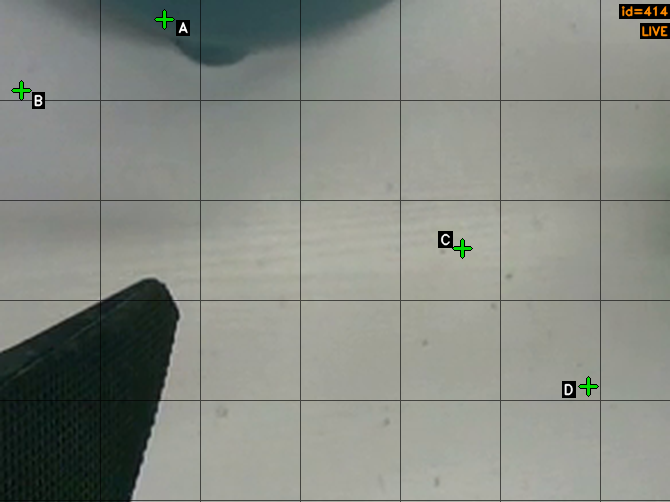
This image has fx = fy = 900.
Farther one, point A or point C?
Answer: Point C.
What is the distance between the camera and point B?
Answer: About 0.349 m.
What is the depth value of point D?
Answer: About 0.394 m.
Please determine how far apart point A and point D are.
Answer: About 0.236 m.
